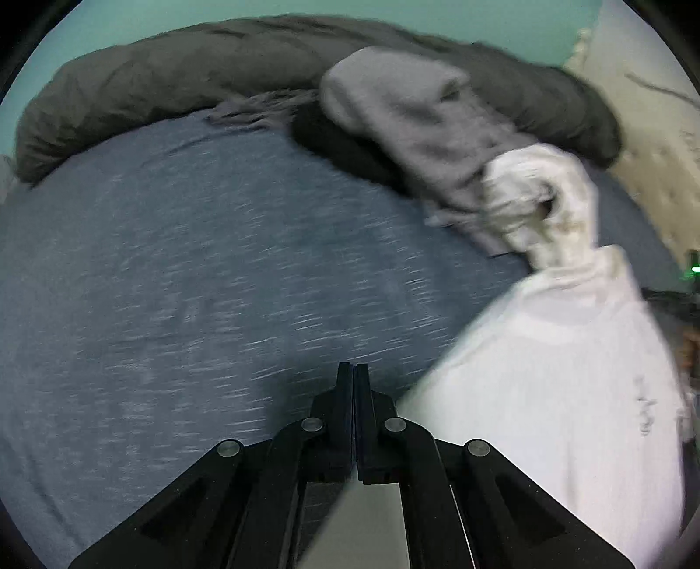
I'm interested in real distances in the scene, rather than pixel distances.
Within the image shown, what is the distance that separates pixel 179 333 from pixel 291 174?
191 millimetres

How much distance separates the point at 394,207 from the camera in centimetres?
25.3

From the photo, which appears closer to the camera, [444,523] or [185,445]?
[444,523]

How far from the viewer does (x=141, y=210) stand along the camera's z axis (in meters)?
0.201

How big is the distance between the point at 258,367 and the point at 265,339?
0.060 ft

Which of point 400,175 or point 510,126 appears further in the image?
point 510,126

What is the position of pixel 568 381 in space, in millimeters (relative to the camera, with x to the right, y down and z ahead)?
(176, 67, 160)

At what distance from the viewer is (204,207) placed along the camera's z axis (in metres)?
0.211

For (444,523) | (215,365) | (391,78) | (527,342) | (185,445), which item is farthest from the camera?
(391,78)

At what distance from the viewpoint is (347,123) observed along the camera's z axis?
0.235m

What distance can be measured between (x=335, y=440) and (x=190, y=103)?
52.4 cm

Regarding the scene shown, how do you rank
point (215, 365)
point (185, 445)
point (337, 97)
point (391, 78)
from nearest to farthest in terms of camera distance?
point (185, 445) < point (215, 365) < point (391, 78) < point (337, 97)

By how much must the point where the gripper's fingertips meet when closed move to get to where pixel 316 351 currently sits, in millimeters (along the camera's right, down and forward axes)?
(-21, -4, 29)

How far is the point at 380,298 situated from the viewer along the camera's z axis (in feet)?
0.618

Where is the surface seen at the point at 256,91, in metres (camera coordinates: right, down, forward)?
(-0.161, -0.348, 0.332)

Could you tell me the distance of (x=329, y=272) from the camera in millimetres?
193

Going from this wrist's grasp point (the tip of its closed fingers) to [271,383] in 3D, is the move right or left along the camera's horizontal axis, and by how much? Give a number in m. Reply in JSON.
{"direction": "left", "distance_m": 0.046}

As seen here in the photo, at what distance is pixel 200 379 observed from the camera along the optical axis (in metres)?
0.136

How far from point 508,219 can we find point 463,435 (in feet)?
0.642

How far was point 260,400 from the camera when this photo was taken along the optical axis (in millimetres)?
137

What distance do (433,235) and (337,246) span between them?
9.4 centimetres

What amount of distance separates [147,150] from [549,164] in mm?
528

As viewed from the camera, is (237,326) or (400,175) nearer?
(237,326)

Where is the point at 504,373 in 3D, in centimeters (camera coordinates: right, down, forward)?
(10.3, 5.0, 15.8)

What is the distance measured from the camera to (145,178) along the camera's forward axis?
229mm

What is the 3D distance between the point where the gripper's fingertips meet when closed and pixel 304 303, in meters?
0.064

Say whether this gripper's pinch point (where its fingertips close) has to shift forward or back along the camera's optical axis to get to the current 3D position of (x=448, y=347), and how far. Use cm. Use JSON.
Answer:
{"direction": "forward", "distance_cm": 4.5}
